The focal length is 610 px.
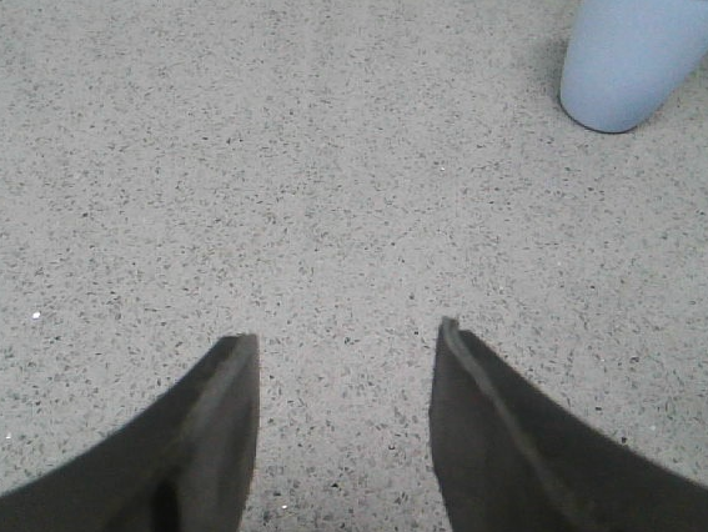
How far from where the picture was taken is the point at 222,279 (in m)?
0.304

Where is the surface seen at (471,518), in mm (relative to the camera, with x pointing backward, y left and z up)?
(-97, -18, -39)

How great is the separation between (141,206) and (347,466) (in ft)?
0.561

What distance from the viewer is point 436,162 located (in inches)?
14.11

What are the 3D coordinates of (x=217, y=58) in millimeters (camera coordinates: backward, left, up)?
(-394, 89, 136)

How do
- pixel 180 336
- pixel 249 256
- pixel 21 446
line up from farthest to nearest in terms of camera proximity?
pixel 249 256, pixel 180 336, pixel 21 446

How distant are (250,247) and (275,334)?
51mm

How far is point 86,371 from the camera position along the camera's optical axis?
273mm

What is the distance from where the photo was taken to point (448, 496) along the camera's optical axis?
0.357 feet

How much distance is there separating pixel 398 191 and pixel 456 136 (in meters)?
0.060

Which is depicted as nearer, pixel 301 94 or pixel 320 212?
pixel 320 212

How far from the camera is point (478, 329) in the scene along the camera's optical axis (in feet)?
0.987

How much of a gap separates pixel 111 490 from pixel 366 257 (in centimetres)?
25.4

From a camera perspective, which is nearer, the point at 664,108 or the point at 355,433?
the point at 355,433

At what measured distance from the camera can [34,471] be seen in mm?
249

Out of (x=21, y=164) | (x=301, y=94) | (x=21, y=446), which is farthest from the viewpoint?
(x=301, y=94)

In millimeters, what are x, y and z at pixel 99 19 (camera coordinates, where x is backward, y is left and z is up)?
(-406, 172, 167)

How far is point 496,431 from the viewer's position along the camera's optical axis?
0.287 feet

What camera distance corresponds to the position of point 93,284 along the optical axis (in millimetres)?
296

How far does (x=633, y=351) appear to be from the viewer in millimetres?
301

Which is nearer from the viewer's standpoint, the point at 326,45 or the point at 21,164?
the point at 21,164

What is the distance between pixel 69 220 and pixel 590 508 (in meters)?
0.307

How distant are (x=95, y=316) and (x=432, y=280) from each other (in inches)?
6.44
